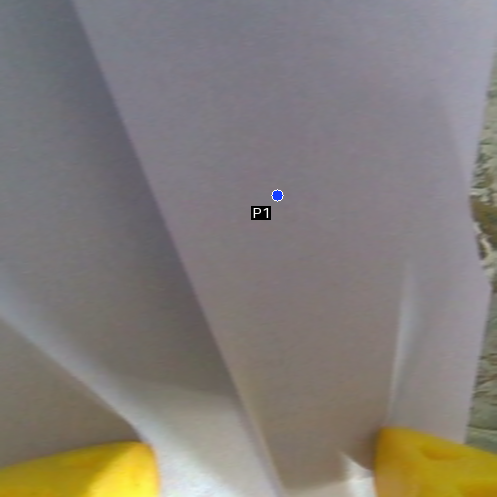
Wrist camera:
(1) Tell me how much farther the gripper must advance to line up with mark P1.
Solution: ~0.7 cm
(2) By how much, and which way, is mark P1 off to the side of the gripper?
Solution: Right: 0.4 cm
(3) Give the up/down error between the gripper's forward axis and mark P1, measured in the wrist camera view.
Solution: Up: 4.9 cm
